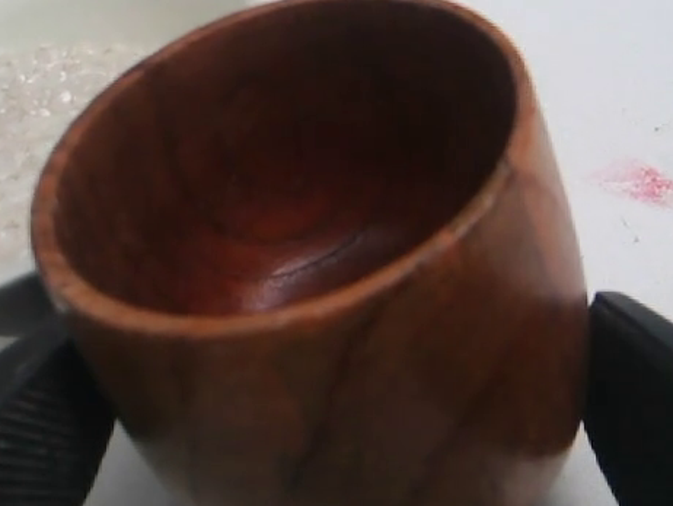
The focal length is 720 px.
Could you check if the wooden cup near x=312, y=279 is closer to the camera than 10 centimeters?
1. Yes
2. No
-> 2. No
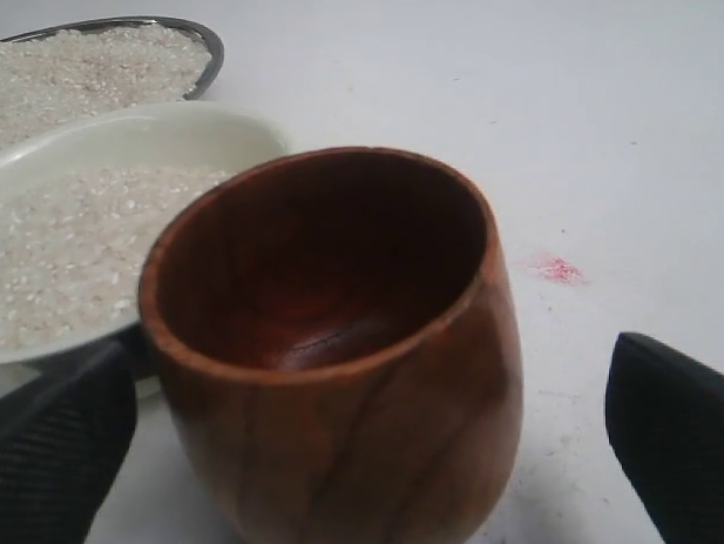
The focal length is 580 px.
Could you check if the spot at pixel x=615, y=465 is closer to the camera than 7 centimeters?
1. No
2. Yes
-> 1. No
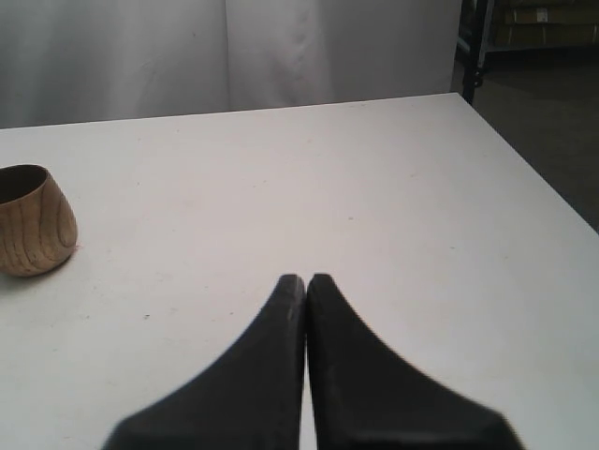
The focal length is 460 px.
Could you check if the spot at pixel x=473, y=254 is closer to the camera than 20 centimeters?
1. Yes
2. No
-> 2. No
